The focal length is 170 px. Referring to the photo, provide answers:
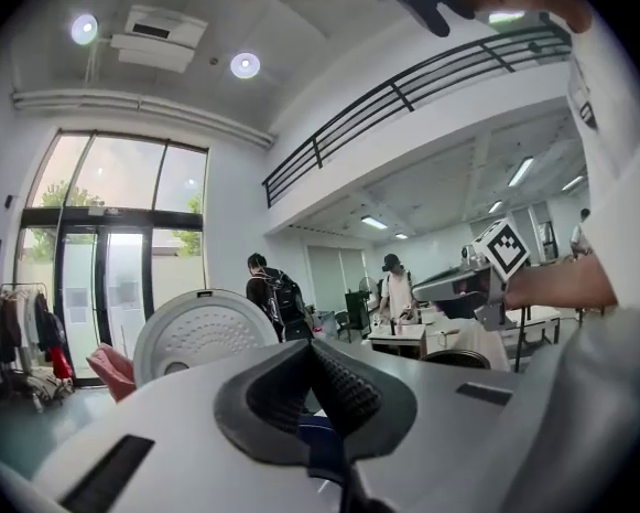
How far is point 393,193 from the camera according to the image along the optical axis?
2961 mm

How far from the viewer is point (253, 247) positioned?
3130 millimetres

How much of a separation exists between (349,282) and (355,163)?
4.140 m

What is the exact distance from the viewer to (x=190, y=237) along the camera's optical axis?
2.492m

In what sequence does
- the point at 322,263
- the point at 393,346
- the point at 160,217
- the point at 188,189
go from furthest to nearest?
the point at 322,263 > the point at 188,189 > the point at 160,217 > the point at 393,346

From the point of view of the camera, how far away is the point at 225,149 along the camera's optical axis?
303.2 cm

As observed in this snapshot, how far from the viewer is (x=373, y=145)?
1748mm

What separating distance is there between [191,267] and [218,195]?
4.753 feet

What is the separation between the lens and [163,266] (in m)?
2.062

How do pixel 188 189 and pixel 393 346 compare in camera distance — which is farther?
pixel 188 189

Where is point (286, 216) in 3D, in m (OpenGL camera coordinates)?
(-0.573, 0.697, -2.824)

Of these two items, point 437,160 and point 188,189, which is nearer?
point 437,160

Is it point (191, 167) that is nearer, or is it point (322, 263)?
point (191, 167)

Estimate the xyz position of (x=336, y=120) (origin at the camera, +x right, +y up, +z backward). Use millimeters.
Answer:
(301, 2208, -2283)

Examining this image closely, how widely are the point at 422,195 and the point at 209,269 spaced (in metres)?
4.339

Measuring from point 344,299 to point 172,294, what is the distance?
14.347 ft

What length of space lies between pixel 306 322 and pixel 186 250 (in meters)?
2.513

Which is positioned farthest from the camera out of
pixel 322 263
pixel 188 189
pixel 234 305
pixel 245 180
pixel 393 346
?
pixel 322 263

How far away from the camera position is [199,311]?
0.789 ft

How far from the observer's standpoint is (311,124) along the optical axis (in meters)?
2.728

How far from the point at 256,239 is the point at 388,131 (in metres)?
2.850

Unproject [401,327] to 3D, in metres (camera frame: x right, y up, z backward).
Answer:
(0.902, -0.769, -1.664)

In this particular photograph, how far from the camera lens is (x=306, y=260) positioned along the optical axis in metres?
4.142
